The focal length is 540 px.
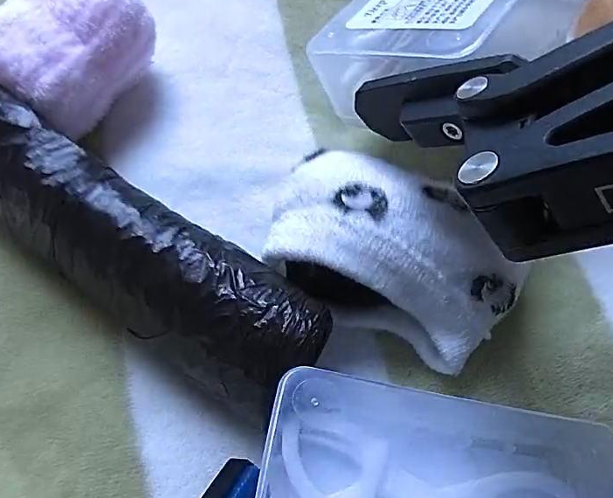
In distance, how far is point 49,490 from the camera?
117 mm

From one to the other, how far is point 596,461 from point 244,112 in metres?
0.15

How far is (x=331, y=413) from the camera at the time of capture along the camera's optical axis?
10.7 cm

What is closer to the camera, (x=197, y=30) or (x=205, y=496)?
(x=205, y=496)

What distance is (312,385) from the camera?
0.357ft

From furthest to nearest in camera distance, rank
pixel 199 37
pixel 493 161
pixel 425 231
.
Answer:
pixel 199 37
pixel 425 231
pixel 493 161

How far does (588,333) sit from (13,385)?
164 mm

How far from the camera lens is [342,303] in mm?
129

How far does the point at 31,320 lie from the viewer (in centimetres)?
13.8

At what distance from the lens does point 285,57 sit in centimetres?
19.0

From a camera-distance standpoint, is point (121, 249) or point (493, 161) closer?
point (493, 161)

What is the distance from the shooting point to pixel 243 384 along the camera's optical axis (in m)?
0.12

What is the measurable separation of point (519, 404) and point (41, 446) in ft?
0.42

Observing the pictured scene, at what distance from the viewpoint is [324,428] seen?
0.10 metres

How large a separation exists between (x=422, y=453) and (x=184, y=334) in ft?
0.19

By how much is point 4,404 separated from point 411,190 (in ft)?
0.39

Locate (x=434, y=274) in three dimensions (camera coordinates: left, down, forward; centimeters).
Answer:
(-2.8, 0.6, 11.7)

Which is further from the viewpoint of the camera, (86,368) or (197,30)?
(197,30)

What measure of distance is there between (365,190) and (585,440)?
0.08m

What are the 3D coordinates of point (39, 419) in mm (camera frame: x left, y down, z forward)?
(73, 40, 125)

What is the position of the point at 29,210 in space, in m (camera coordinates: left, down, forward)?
(0.080, -0.014, 0.140)

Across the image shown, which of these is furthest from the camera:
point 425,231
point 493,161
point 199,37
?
point 199,37

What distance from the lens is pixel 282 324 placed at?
116 millimetres
